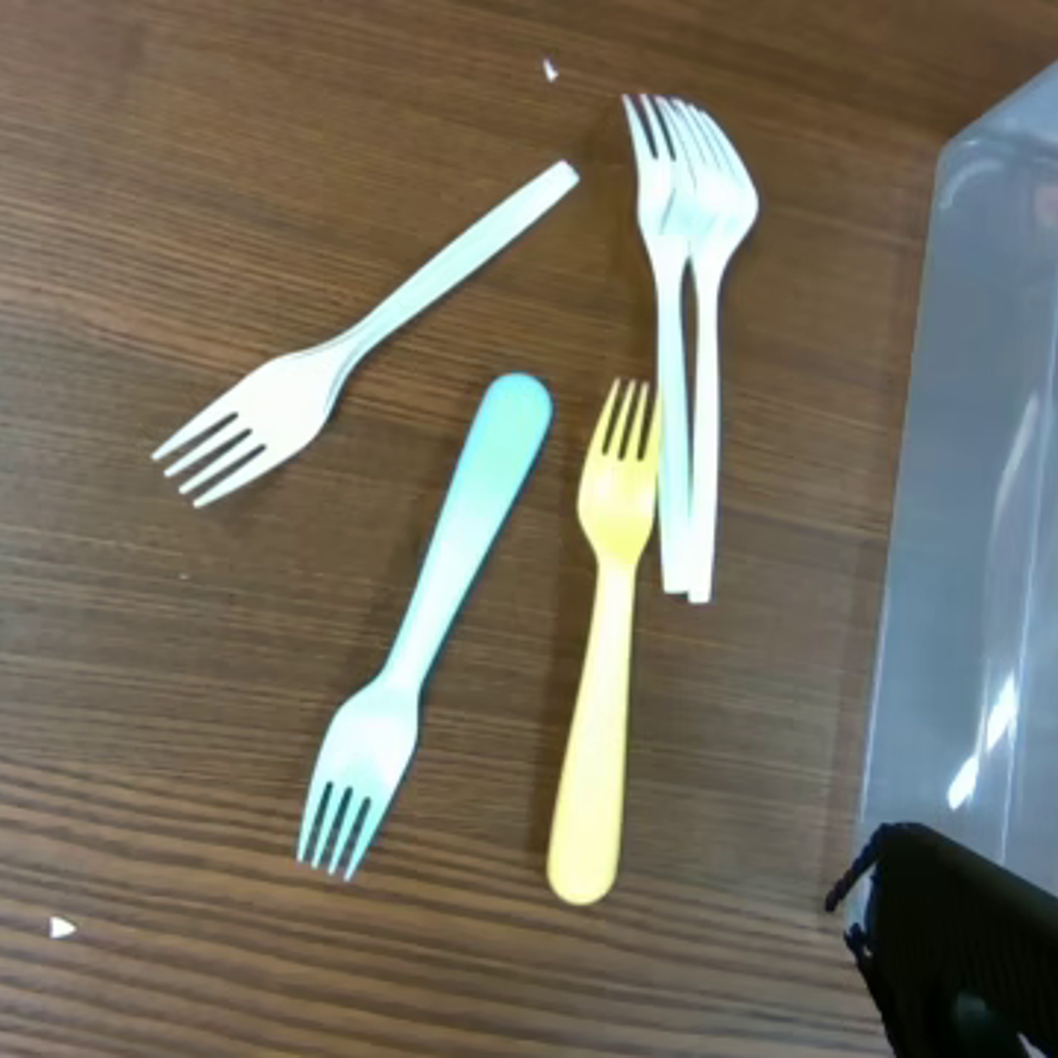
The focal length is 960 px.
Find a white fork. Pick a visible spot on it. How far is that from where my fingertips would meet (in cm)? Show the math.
Where the fingertips would meet: pixel (409, 868), depth ≈ 9.5 cm
White fork: pixel (656, 163), depth ≈ 30.6 cm
Ahead = object depth - fingertip depth = 30.6 - 9.5 = 21.1 cm
Right of the fingertips ≈ 7.7 cm
Down from the fingertips ≈ -15.2 cm
Total distance = sqrt(ahead^2 + right^2 + down^2) = sqrt(21.1^2 + 7.7^2 + (-15.2)^2) = 27.1 cm
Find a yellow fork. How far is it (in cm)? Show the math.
Position in the image: (624, 454)
Opposite edges: (581, 904), (627, 383)
Apparent span = sqrt((627 - 581)^2 + (904 - 383)^2) = 523 px
Actual span ≈ 16.2 cm
Distance = focal length * actual span / apparent span = 960 * 16.2 / 523 = 29.7 cm
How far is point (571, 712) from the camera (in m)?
0.296
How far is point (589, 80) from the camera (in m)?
0.318
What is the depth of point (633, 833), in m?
0.297
